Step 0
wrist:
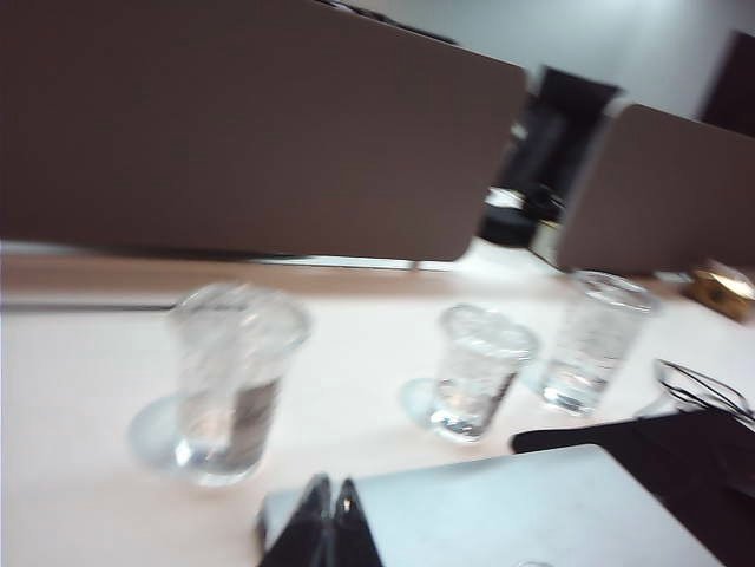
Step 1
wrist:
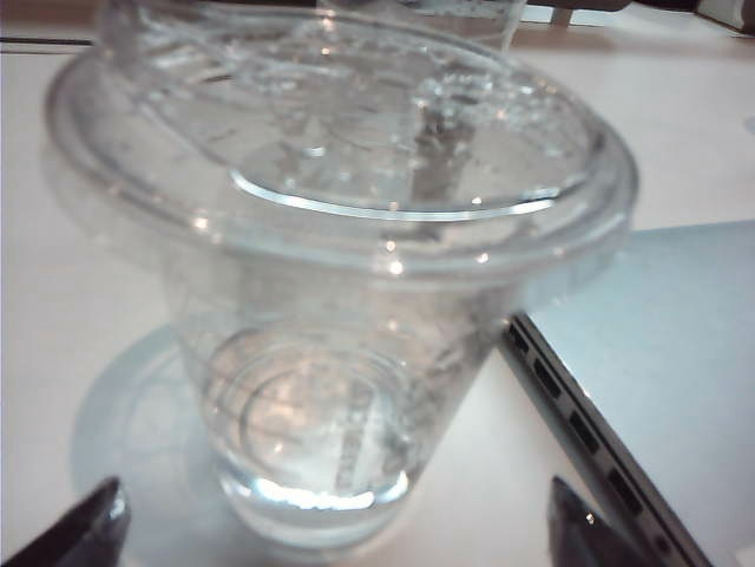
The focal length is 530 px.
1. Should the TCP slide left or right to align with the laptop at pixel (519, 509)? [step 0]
Right
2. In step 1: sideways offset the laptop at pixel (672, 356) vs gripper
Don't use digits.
Right by eleven centimetres
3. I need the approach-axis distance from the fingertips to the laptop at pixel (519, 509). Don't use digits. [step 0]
Twenty-two centimetres
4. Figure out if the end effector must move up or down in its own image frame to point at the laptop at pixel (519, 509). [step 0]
Down
